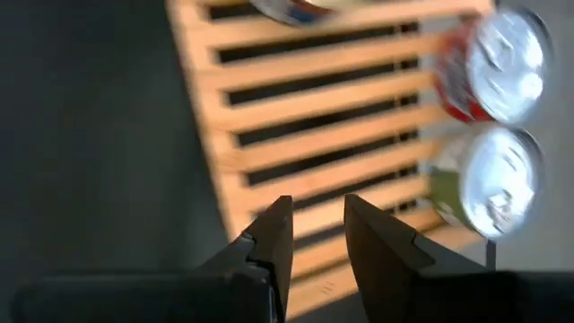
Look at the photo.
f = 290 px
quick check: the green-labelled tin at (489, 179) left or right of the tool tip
Right for the green-labelled tin at (489, 179).
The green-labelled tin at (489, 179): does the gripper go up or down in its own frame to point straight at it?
Go down.
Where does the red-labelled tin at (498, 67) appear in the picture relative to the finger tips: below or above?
The red-labelled tin at (498, 67) appears above the finger tips in the picture.
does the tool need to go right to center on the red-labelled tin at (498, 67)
yes
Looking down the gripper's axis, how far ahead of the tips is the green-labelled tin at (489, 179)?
102 millimetres from the fingertips.
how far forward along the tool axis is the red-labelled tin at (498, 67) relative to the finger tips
Roughly 123 millimetres ahead of the tips.
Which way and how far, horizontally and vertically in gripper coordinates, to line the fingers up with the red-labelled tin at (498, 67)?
It's 143 millimetres to the right and 46 millimetres up in the gripper's frame.
